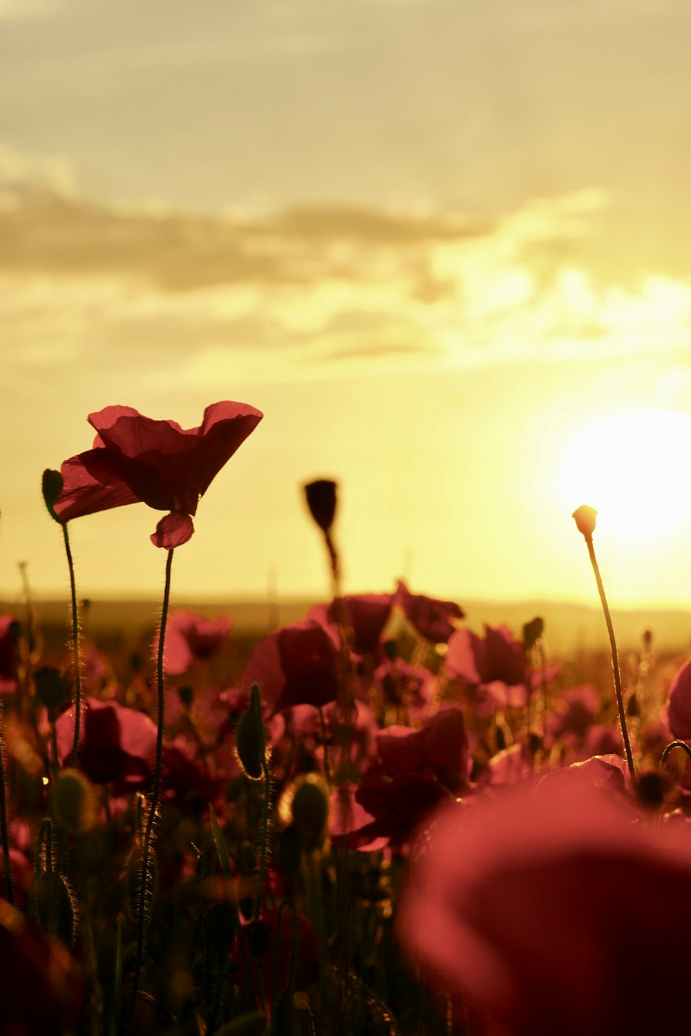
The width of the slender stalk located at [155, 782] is 0.002 metres.
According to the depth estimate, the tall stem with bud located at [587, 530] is 0.664 metres from the camera.
